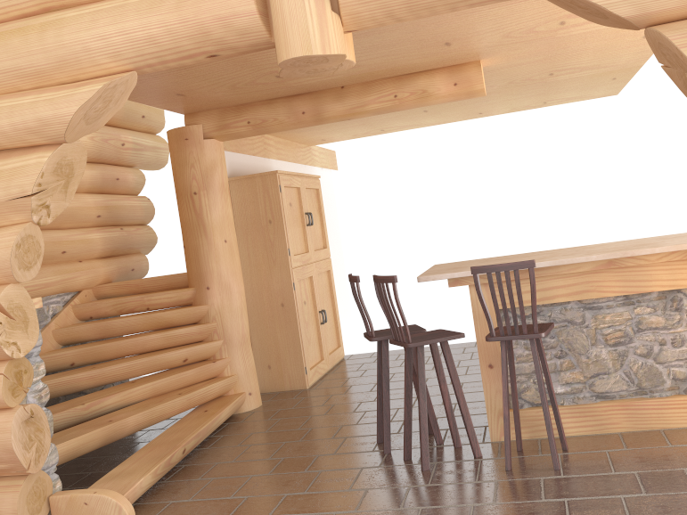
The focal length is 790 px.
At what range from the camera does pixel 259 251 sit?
28.5 ft

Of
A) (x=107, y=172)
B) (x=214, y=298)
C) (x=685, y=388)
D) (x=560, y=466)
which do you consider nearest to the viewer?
(x=560, y=466)

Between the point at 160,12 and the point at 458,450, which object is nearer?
the point at 160,12

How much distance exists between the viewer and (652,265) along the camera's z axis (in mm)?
5436

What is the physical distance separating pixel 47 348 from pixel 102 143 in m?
2.34

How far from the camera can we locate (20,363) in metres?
4.91

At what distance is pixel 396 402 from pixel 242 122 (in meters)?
3.09

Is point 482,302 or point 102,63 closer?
point 102,63

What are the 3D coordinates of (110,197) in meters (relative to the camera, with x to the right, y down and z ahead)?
(-2.54, -0.66, 8.61)

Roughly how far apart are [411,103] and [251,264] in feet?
8.46

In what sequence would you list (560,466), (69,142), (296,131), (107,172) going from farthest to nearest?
(296,131)
(107,172)
(560,466)
(69,142)

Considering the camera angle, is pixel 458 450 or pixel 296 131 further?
pixel 296 131

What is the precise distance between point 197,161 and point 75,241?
143cm

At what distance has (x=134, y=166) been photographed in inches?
369

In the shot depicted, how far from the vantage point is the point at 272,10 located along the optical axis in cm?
417

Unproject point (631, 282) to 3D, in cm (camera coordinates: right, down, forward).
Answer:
(199, 17, 548)

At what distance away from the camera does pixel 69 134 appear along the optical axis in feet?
15.3

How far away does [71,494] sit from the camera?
4.99 metres

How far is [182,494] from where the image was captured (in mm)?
5552

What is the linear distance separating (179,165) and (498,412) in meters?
4.04

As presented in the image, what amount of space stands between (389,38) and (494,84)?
10.5 feet

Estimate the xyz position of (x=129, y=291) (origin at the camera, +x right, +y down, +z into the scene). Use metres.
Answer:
(-2.21, 0.35, 8.17)

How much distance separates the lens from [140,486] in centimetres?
533
